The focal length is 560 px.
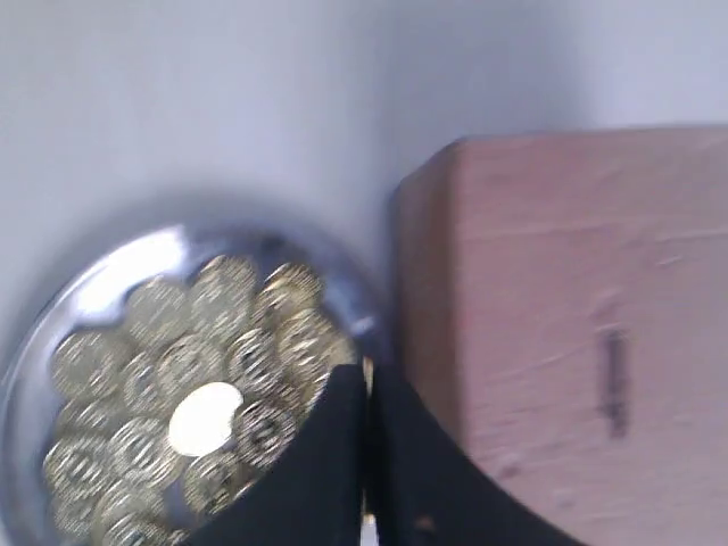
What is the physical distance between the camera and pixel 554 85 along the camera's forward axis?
0.355m

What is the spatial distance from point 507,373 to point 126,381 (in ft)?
0.631

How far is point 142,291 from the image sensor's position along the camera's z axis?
0.980 feet

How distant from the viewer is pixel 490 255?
227mm

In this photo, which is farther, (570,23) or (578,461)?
(570,23)

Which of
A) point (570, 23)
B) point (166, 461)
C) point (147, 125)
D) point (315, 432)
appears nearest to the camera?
point (315, 432)

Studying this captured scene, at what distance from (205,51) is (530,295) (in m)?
0.227

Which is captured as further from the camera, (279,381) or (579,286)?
(279,381)

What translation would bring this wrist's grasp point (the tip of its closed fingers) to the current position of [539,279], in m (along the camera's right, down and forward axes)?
(0.071, -0.022, 0.109)

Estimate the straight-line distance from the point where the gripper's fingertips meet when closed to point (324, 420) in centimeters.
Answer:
3.2

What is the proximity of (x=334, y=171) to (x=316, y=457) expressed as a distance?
0.859 ft

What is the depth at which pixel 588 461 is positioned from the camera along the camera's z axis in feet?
0.739

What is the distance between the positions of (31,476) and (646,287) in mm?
302

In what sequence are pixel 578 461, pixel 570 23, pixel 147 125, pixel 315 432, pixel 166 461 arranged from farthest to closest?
1. pixel 570 23
2. pixel 147 125
3. pixel 166 461
4. pixel 578 461
5. pixel 315 432

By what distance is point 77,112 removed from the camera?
1.014 ft

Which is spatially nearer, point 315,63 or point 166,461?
point 166,461

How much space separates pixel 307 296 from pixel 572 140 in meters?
0.157

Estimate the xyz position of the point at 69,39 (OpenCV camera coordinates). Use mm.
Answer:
(-161, -116, 311)

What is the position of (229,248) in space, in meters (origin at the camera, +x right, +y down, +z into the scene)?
(-0.073, -0.001, 0.309)

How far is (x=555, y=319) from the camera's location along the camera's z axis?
0.229 meters

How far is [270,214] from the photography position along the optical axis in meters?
0.320

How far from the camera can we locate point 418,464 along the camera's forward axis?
7.8 cm

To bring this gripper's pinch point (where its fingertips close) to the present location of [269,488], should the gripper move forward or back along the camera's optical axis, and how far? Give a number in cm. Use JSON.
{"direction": "back", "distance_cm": 4.9}

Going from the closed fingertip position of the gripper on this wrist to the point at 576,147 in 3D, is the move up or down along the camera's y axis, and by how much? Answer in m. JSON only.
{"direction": "up", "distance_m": 0.077}

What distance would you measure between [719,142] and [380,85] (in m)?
0.179

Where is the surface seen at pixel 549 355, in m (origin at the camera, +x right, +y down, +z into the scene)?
(0.076, 0.042, 0.227)

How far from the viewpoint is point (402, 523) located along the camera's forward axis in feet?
0.209
